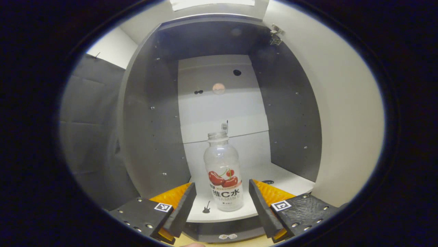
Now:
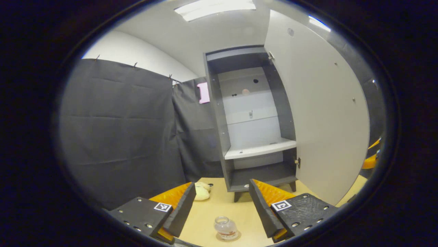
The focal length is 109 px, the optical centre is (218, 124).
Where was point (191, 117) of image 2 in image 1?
hidden
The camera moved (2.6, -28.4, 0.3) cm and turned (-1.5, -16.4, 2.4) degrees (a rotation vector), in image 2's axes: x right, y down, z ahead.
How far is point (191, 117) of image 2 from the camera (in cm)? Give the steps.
In image 1: hidden, so can't triangulate
Estimated depth ~ 135.0 cm
